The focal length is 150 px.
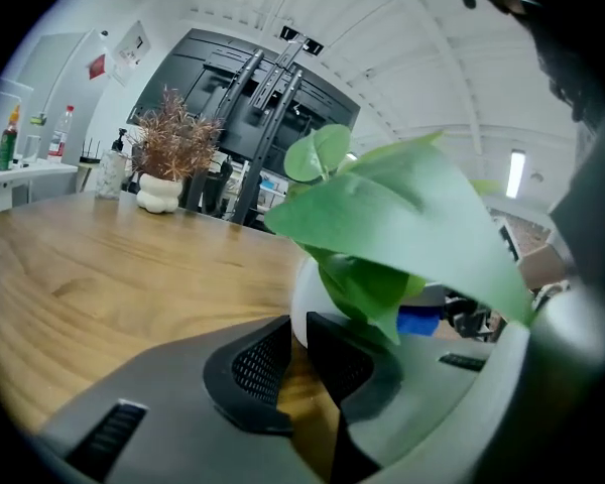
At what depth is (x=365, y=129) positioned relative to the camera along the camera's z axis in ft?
8.202

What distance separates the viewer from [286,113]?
0.622 metres

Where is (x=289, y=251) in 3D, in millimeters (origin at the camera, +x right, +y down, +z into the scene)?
(-35, 27, 422)

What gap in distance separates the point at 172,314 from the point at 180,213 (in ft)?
1.177

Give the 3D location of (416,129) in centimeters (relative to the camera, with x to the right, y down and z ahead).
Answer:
(205.7, -200.7, 198.5)

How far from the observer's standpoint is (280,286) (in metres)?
0.222

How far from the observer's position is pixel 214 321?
0.377 feet

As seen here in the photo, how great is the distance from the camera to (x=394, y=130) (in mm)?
2241

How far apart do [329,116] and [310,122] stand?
0.137 metres

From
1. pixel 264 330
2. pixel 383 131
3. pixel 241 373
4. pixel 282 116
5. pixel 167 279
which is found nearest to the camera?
pixel 241 373

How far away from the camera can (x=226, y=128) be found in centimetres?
54.1

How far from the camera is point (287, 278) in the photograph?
25.8cm

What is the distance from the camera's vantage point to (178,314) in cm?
10.1

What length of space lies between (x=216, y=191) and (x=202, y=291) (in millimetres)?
1608

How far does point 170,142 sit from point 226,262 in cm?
27.5

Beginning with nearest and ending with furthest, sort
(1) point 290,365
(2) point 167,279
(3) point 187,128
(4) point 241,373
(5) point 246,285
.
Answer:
1. (4) point 241,373
2. (1) point 290,365
3. (2) point 167,279
4. (5) point 246,285
5. (3) point 187,128

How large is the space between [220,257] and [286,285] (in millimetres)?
118

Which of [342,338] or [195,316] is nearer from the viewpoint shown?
[342,338]

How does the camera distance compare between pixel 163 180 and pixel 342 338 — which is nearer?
pixel 342 338

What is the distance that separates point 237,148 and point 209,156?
0.332 metres

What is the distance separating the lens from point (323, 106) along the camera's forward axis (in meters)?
0.603

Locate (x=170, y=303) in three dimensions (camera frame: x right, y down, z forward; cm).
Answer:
(-12.0, 5.6, 10.6)

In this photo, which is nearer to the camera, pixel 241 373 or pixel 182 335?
pixel 241 373
